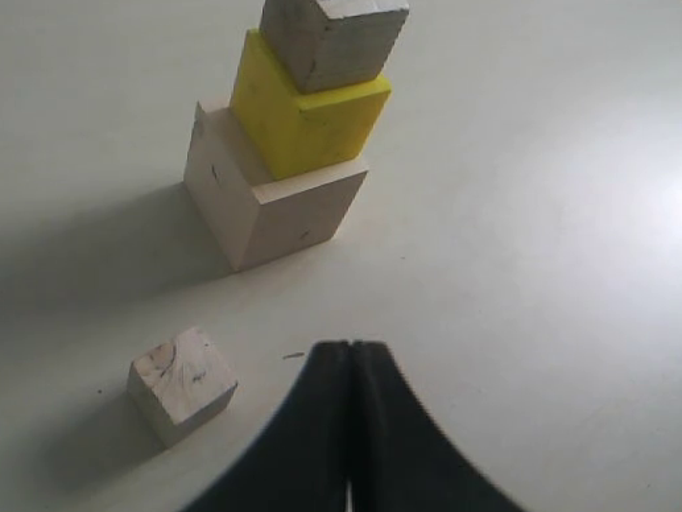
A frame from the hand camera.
Operator: will need to grip the smallest bare wood cube, how wide is it
(Unit: inches)
Robot: around 2.0 inches
Operator: From this vantage point, how far off is the smallest bare wood cube, in inches?
Robot: around 12.9 inches
